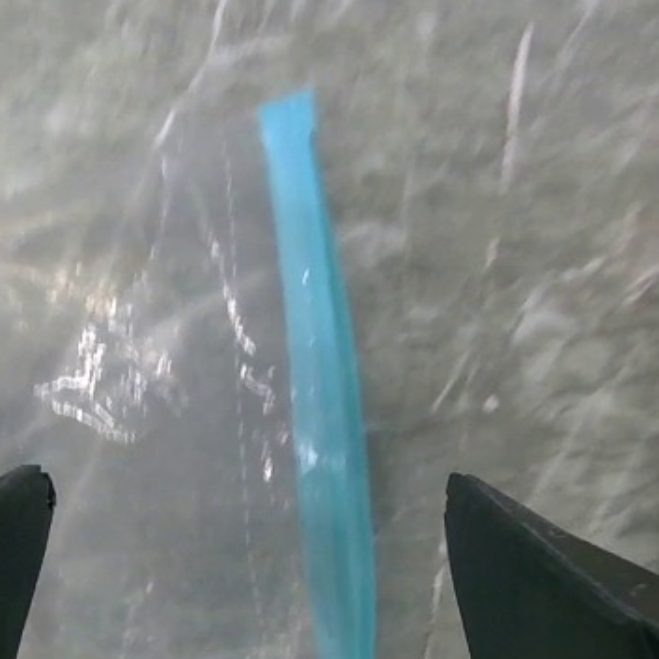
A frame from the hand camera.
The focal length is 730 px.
Q1. What's the approach distance from the fingertips to the bag at (111, 527) in meters?
A1. 0.045 m

Q2. How should I move, left or right, to get my gripper in line with the bag at (111, 527)?
A2. left

